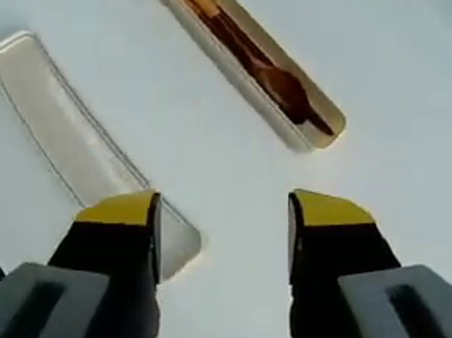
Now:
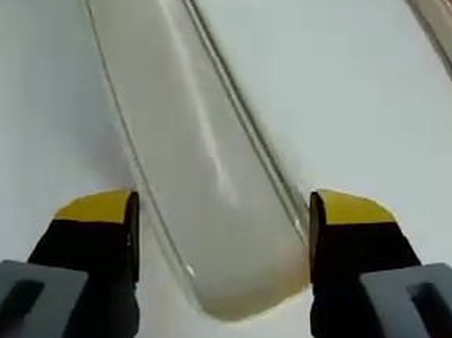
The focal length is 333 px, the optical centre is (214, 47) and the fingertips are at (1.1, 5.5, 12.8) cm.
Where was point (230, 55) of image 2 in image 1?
[117, 139]
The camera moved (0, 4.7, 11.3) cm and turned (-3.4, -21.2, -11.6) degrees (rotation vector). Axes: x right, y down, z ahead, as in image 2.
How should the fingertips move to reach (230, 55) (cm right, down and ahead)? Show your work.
In image 1: (117, 139)
Lens distortion: too large to triangulate
Depth by eye ≈ 15.7 cm
Right of the camera = (x − centre x) × depth ÷ focal length = (230 − 214) × 15.7 ÷ 333 = 0.8 cm
Down from the camera = (y − centre y) × depth ÷ focal length = (55 − 47) × 15.7 ÷ 333 = 0.4 cm
From the fingertips = (right, down, depth) − fingertips = (0.8, 0.4, 15.7) − (1.1, 5.5, 12.8) = (-0.3, -5.1, 2.9) cm
Between the fingers? no
